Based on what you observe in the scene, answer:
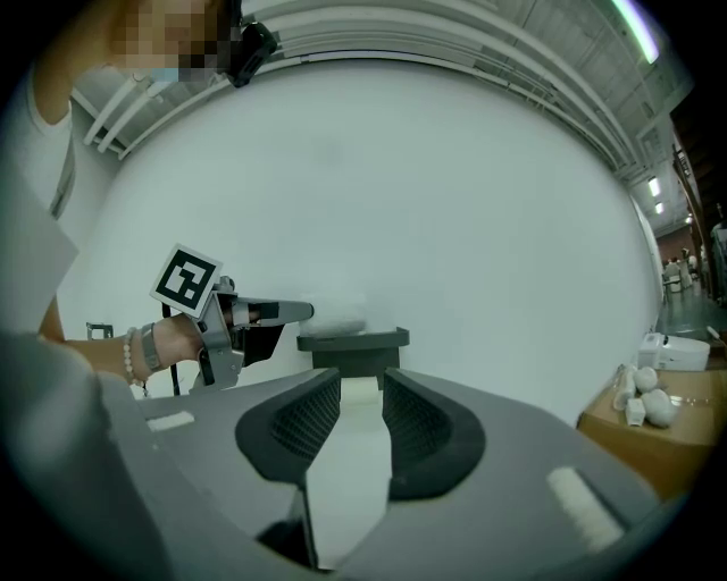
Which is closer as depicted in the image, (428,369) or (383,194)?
(428,369)

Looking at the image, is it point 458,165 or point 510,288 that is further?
point 458,165

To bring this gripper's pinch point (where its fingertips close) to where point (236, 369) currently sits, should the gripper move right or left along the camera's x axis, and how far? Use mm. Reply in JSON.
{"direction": "left", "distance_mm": 137}

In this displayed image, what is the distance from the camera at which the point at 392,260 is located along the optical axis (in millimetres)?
346

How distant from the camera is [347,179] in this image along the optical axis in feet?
1.249

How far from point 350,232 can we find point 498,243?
0.366 m

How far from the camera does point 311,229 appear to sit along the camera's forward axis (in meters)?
0.355

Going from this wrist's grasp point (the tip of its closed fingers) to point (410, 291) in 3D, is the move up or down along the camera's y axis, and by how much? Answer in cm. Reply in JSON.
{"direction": "up", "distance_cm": 4.5}

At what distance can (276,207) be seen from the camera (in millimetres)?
364

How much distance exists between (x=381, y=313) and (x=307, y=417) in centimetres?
26.5

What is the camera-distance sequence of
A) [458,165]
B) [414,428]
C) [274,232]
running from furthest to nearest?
1. [458,165]
2. [274,232]
3. [414,428]

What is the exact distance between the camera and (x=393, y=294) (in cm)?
33.4

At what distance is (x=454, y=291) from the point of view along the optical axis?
33.6 cm

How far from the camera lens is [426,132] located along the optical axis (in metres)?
0.426

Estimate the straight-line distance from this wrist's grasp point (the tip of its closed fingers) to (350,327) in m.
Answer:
0.123

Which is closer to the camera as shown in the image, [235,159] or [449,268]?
[449,268]

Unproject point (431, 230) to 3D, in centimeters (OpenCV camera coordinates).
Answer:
(15.2, -12.5, 36.0)

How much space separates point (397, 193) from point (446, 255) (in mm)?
188

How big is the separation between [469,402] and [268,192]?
1.683 feet

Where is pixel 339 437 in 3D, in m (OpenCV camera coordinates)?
(-0.048, 0.303, 0.278)

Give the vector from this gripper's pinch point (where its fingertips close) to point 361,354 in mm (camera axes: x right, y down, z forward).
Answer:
(5, 73, 199)

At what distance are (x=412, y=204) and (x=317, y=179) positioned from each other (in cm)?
24.2

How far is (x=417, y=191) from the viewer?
37.9 cm

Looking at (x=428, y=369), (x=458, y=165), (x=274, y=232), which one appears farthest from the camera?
(x=458, y=165)

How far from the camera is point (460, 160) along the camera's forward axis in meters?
0.406

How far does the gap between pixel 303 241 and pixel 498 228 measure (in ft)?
1.581

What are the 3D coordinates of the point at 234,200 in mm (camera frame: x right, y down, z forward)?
(-344, -232, 368)
